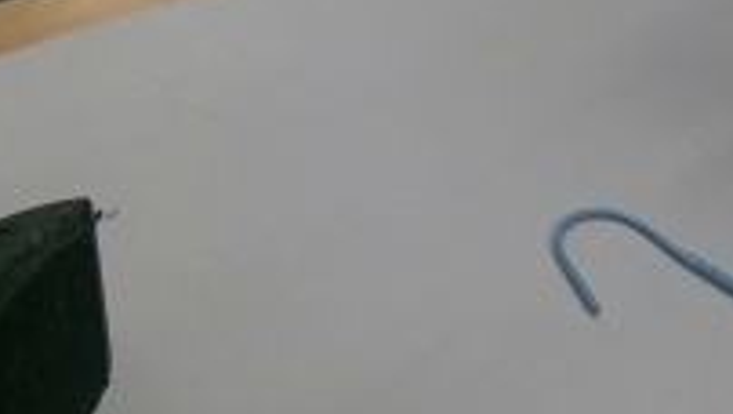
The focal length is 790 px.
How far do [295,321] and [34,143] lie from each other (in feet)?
0.532

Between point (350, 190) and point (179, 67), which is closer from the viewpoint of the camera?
point (350, 190)

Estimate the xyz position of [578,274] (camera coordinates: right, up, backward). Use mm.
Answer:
(87, -27, -323)

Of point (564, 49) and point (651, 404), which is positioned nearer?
point (651, 404)

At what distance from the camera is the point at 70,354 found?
8.4 cm

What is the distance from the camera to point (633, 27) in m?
0.473

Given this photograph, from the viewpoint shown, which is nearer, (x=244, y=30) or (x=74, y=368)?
(x=74, y=368)

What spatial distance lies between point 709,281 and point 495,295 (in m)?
0.092

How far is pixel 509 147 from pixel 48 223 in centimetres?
31.8

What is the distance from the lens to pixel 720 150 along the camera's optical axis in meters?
0.387

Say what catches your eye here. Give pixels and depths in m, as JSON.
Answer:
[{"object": "hook", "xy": [596, 216], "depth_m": 0.350}]

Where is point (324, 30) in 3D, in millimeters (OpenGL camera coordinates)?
(-24, 102, -453)

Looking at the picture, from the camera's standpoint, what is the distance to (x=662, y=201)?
1.177ft

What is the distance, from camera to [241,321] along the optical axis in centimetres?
29.9

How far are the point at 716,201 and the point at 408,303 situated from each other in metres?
0.159

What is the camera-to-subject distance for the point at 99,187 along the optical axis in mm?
348

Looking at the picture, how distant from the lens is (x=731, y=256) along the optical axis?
335 mm

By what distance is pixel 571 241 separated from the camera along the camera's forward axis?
337mm
